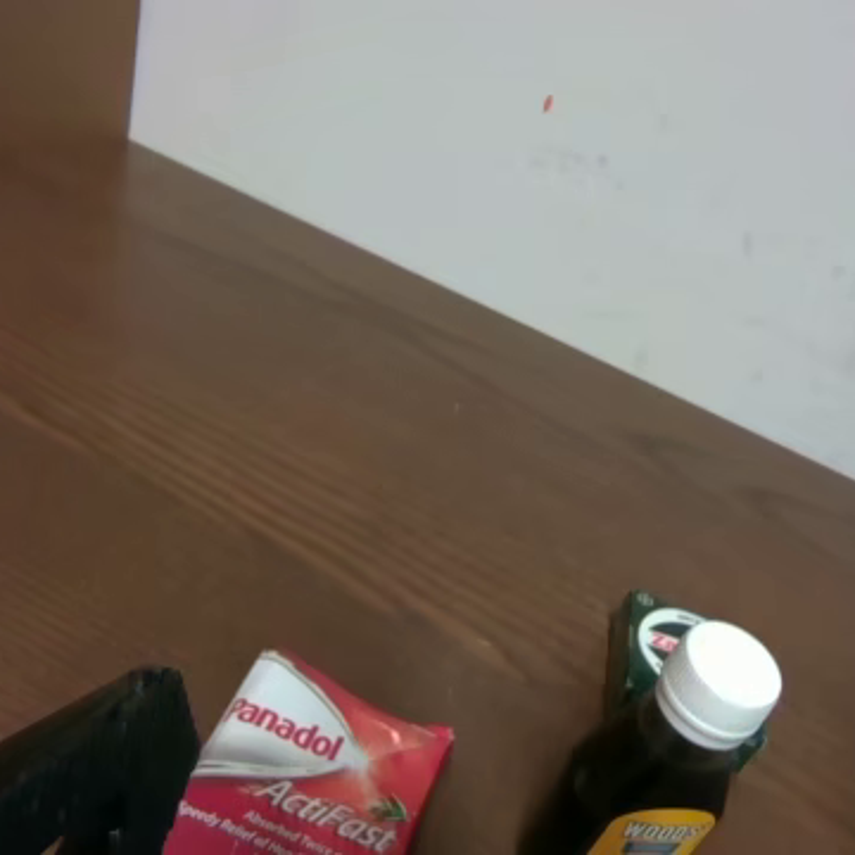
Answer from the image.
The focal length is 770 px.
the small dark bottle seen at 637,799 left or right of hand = right
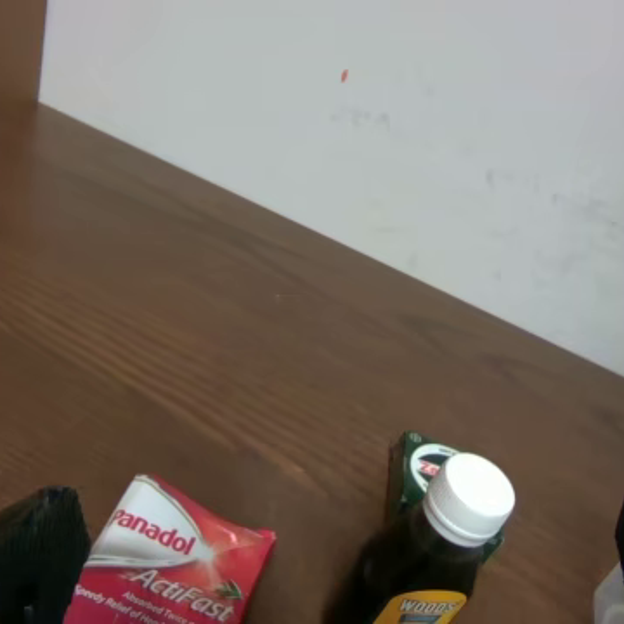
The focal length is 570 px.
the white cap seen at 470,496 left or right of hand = right
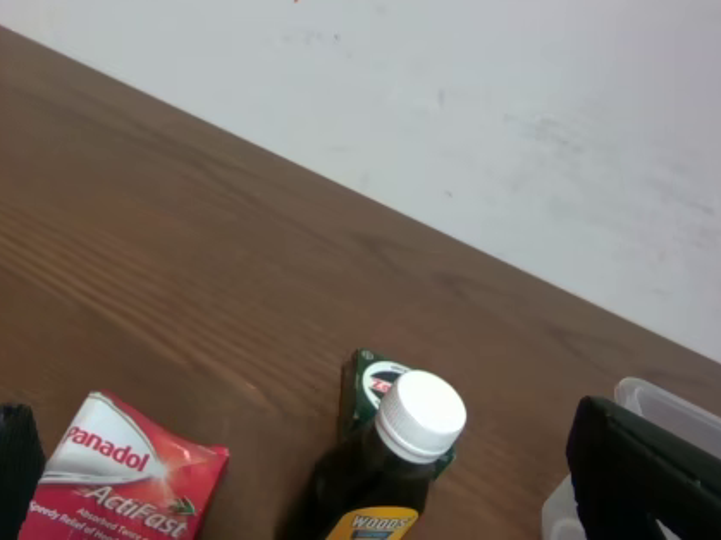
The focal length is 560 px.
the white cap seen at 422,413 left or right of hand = right
